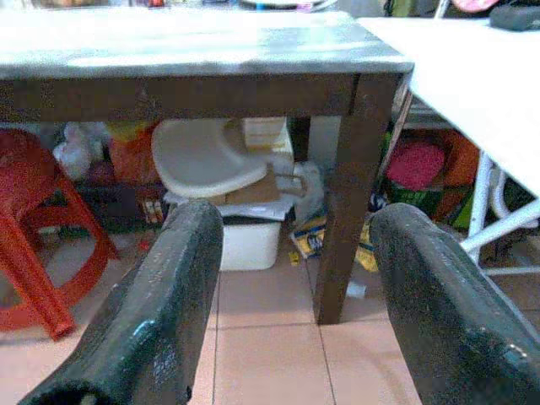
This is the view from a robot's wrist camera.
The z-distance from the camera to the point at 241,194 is 93.5 centimetres.
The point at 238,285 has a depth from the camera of 101.4 centimetres.
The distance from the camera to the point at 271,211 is 91.0 centimetres.
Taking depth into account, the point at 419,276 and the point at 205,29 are 61.2 centimetres apart.
